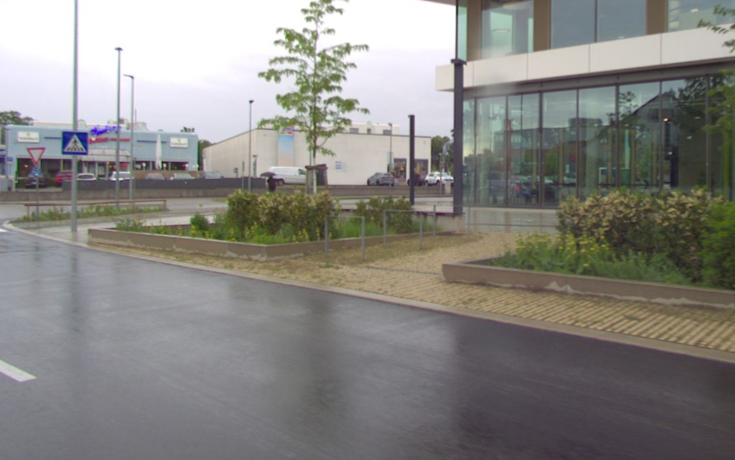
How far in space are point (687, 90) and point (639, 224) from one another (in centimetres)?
4545

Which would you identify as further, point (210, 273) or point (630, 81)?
point (630, 81)

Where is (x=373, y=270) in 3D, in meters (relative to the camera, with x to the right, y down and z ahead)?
(0.12, 0.64, 10.74)

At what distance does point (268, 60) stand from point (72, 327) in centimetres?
1078

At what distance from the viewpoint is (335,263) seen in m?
11.7

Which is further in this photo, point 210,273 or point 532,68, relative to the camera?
point 532,68

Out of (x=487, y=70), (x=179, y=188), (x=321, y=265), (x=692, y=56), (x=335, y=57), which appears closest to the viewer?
(x=321, y=265)

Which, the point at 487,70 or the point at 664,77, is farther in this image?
the point at 487,70

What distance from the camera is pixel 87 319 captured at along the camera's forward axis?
70.7 ft

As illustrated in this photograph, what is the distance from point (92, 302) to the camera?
2165 centimetres

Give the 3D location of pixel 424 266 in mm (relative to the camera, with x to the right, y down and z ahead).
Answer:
(992, 612, 10792)

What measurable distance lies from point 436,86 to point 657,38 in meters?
9.95

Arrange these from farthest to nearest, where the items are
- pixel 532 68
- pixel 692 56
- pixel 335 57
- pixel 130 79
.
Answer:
pixel 130 79 > pixel 532 68 > pixel 692 56 > pixel 335 57

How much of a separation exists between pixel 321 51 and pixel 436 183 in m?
48.3

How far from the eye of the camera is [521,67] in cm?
2434

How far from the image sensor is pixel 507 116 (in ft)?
84.4

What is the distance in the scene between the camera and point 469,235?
15317 millimetres

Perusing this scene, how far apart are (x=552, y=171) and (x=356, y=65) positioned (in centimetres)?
4293

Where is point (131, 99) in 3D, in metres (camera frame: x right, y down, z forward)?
(-15.27, -8.36, 42.54)

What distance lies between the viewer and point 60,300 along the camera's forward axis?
69.9 feet

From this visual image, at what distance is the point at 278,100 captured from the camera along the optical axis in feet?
59.1

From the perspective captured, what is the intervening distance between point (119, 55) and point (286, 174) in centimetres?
3099

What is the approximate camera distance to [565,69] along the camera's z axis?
2294cm
